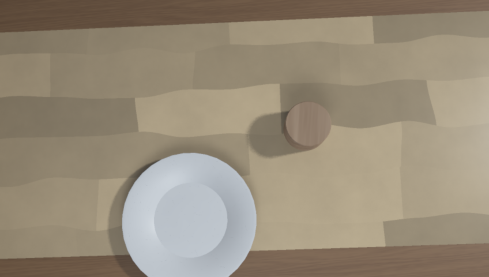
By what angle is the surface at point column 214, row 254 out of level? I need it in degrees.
~28°
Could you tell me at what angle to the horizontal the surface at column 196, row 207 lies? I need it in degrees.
~0°
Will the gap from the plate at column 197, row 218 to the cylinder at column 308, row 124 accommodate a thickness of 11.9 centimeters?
no
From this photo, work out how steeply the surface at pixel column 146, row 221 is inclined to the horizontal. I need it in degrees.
~28°
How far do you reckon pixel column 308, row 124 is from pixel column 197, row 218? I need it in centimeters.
~16.4 centimeters
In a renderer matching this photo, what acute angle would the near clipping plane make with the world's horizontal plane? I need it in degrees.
~10°
